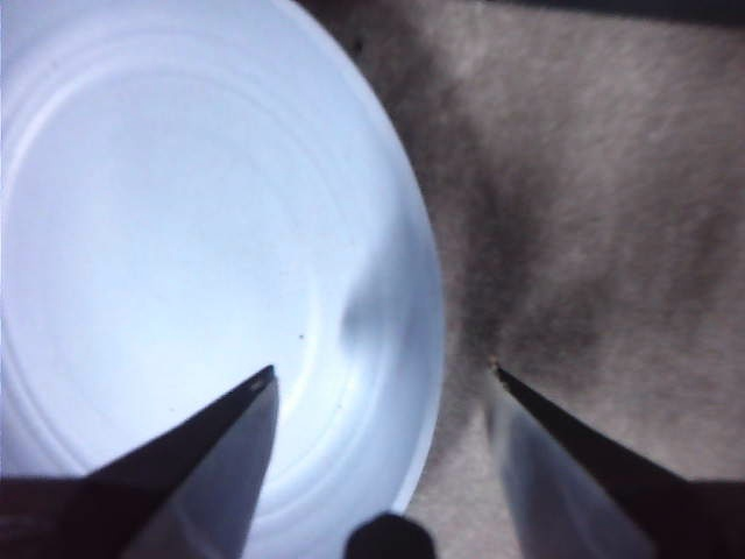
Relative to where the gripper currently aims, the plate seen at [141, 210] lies 80 millimetres left and 30 millimetres up.
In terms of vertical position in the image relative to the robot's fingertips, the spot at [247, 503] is further down.
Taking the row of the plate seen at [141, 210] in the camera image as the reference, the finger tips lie below it.
